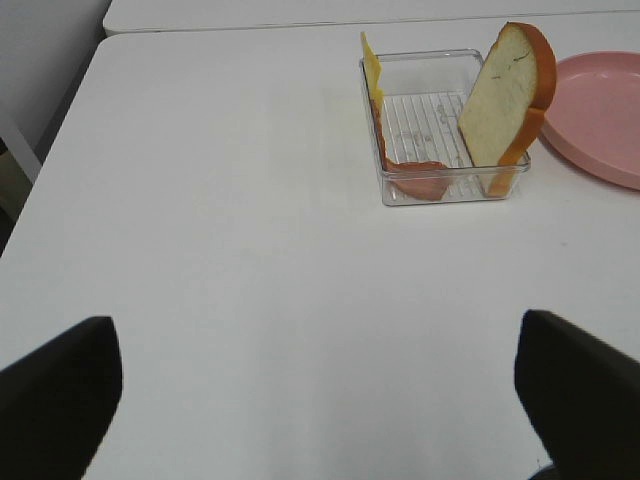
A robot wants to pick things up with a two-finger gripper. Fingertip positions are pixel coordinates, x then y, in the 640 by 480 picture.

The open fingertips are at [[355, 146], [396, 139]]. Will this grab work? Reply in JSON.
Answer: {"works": true}

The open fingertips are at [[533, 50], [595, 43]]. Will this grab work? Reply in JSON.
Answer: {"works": false, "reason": "misses"}

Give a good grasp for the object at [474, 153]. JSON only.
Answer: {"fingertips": [[478, 59], [565, 75]]}

